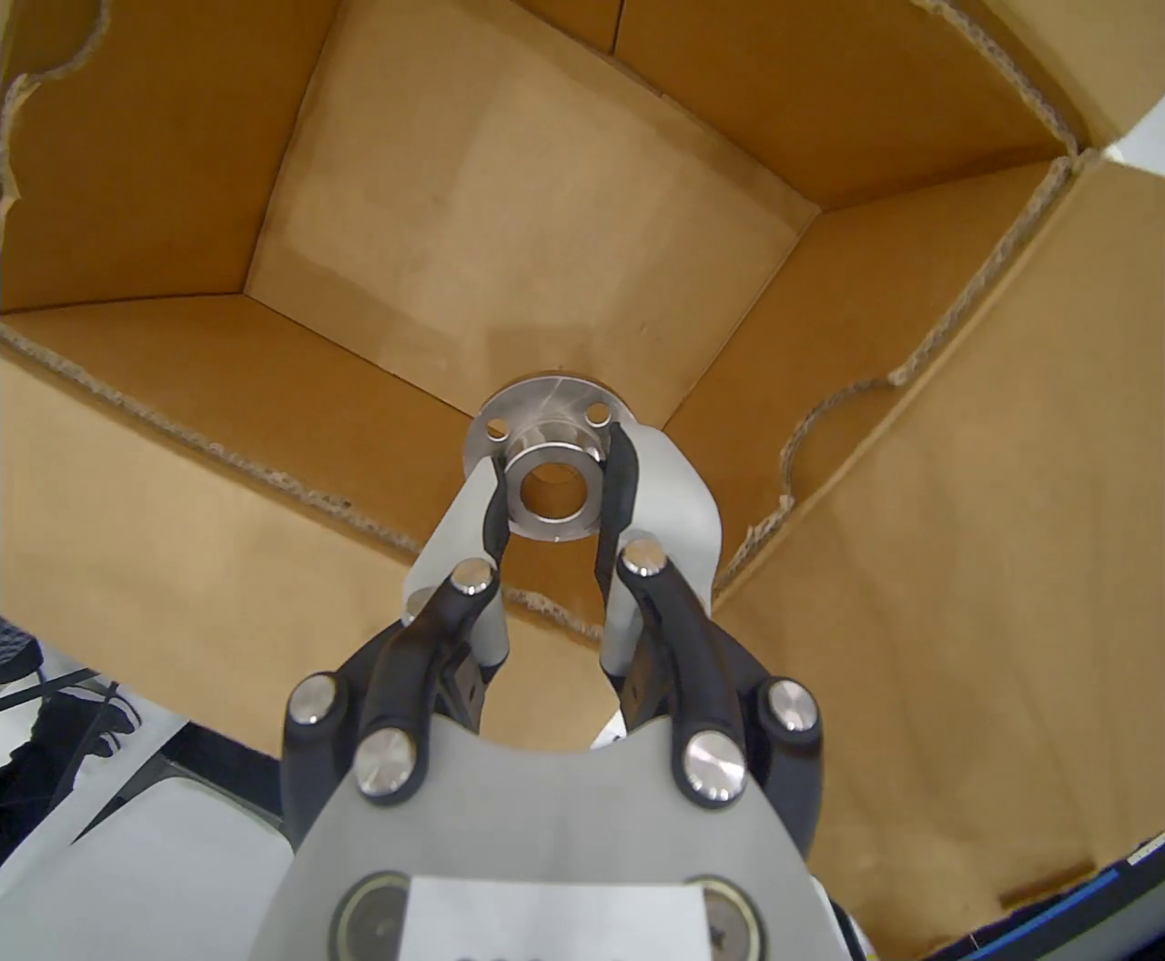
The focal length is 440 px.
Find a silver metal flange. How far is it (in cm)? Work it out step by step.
Pixel: (551, 485)
Endpoints: (515, 532), (568, 375)
Apparent span = sqrt((568 - 515)^2 + (532 - 375)^2) = 166 px
Real span: about 5.1 cm
Distance = focal length * real span / apparent span = 440 * 5.1 / 166 = 13.5 cm
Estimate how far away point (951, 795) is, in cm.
11.0
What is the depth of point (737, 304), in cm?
26.8
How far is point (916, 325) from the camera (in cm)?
13.8
